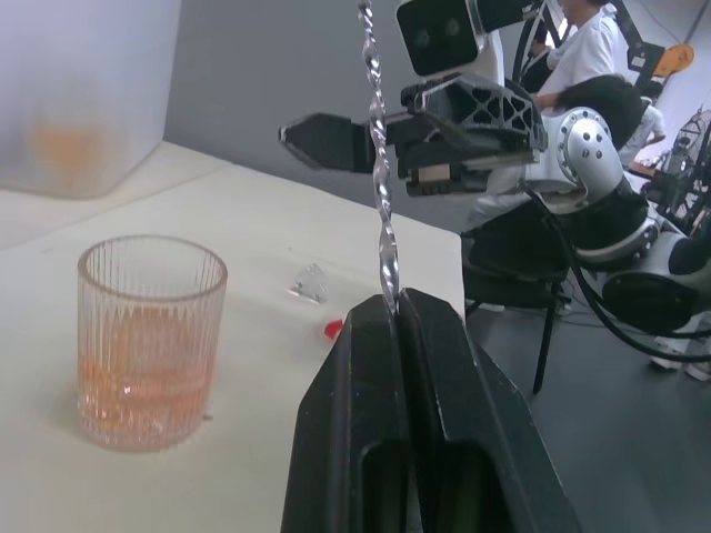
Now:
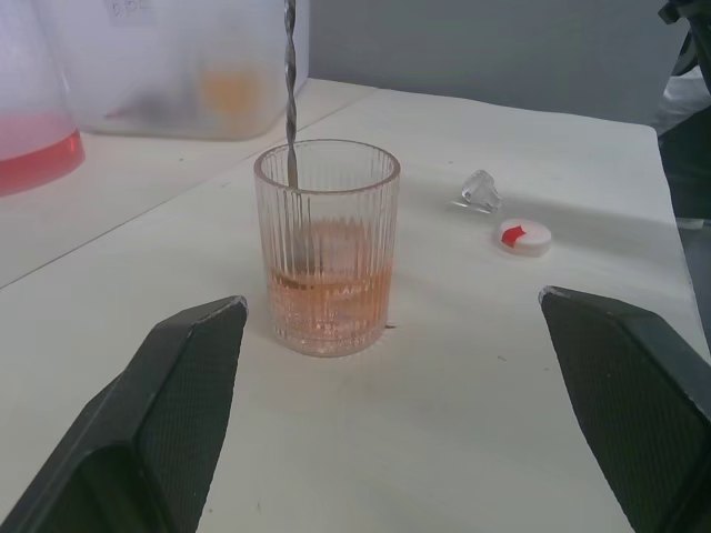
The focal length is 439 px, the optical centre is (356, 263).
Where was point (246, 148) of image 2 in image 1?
[80, 208]
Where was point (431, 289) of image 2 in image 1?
[253, 379]
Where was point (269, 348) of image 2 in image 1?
[71, 444]
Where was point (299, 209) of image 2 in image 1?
[120, 311]
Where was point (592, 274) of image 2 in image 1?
hidden
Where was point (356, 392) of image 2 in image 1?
[161, 491]
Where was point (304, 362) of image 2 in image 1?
[110, 460]
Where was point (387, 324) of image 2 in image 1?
[205, 415]
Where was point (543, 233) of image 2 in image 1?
hidden
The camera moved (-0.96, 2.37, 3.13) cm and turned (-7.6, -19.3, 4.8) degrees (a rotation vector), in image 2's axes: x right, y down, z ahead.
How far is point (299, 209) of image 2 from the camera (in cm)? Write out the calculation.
Match in image 1: (120, 311)
Lens distortion: small
Without the rotation = (120, 311) rotated by (7.6, 19.3, -4.8) degrees = (290, 262)
Shift in y = 262 - 209 = 53 px
Pixels from centre = 262 - 263 = -1 px
Depth = (focal length × move down - pixels from centre × move ahead) / shift = (439 × 2.37 - (-1) × 3.13) / 53 = (1040.43 - (-3.13)) / 53 = 1043.56 / 53 = 19.7 cm
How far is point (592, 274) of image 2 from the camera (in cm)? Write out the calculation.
Match in image 1: hidden, so can't triangulate
Estimated depth ≈ 30.1 cm
